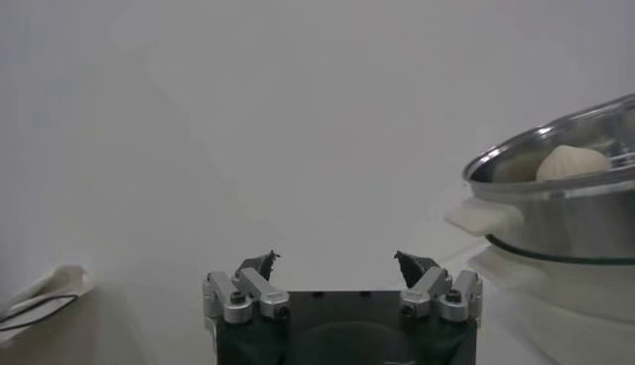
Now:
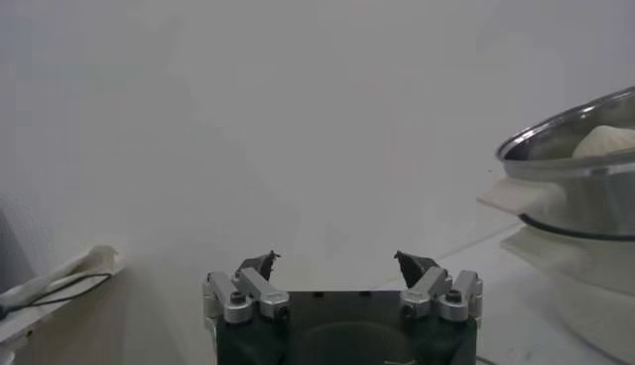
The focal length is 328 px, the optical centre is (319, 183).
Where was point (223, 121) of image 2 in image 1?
[197, 137]
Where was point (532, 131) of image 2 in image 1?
[497, 150]
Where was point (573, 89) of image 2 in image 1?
[541, 106]
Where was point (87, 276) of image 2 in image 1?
[52, 298]
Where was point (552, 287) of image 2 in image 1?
[518, 305]
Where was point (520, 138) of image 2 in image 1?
[486, 157]
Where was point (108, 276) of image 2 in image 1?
[74, 297]
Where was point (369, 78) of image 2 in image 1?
[343, 95]
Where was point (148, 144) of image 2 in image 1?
[119, 160]
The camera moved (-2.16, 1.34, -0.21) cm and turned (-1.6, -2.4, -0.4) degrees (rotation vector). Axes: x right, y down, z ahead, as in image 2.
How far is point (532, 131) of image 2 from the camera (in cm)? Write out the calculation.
In image 1: (497, 150)
Lens distortion: small
Corrected for the turn = (497, 150) rotated by (1.6, 2.4, 0.4) degrees = (516, 141)
Parallax in x = 516 - 532 = -16 px
Pixels from centre = 516 - 319 = 197 px
Depth = (focal length × move right - pixels from centre × move ahead) / parallax = (328 × (-2.16) - 197 × (-0.21)) / (-16) = (-708.48 - (-41.37)) / (-16) = -667.11 / (-16) = 41.7 cm
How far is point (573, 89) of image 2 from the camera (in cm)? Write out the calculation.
In image 1: (541, 106)
Lens distortion: small
Corrected for the turn = (541, 106) rotated by (1.6, 2.4, 0.4) degrees = (564, 95)
Parallax in x = 564 - 573 = -9 px, too small to triangulate
Depth ≈ 62.5 cm
